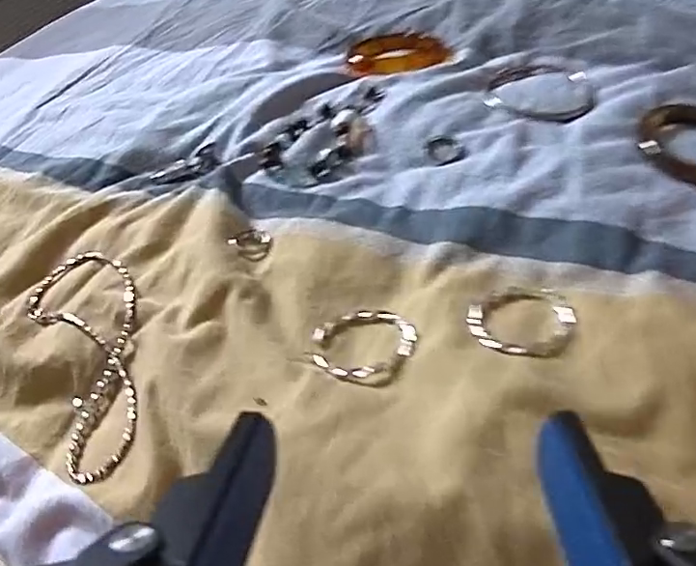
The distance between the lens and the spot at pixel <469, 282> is 24.3 centimeters.
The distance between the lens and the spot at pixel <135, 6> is 70.0 centimeters.
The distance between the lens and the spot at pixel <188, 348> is 23.7 centimeters.
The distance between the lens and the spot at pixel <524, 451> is 17.4 centimeters.
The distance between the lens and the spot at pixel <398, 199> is 29.3 centimeters.
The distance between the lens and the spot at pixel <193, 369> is 22.8 centimeters.
